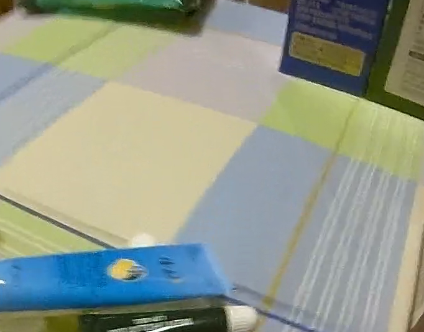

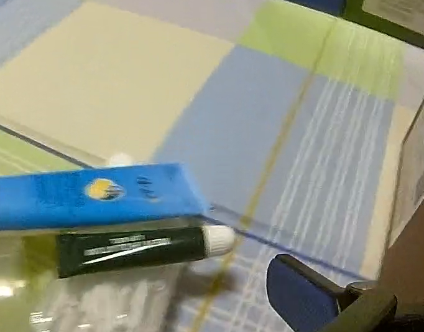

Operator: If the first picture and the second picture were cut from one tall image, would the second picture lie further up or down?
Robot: down
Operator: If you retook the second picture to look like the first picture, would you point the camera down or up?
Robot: up
